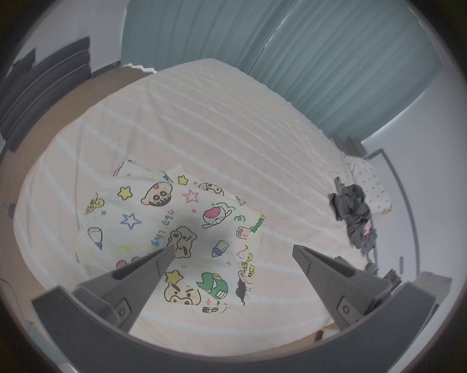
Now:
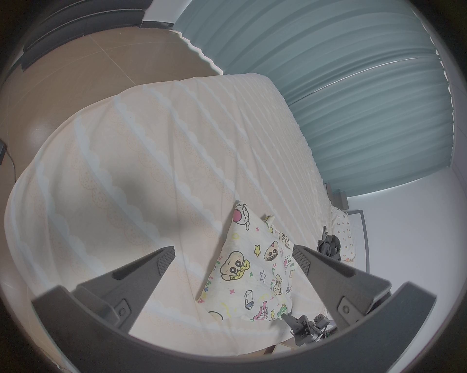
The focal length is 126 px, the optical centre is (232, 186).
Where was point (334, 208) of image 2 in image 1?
[349, 157]
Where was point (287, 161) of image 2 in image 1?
[231, 113]
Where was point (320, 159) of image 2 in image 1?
[311, 112]
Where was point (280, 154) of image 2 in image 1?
[217, 109]
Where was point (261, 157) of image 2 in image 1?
[176, 119]
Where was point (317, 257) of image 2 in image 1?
on the gripper
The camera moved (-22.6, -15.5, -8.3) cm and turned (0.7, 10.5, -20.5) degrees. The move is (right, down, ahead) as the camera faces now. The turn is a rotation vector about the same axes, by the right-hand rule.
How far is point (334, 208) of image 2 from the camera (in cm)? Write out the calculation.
Match in image 1: (349, 157)
Lens distortion: too large to triangulate
Depth by eye ≈ 133.3 cm
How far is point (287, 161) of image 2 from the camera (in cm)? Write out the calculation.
Match in image 1: (231, 113)
Lens distortion: too large to triangulate
Depth by eye ≈ 52.3 cm
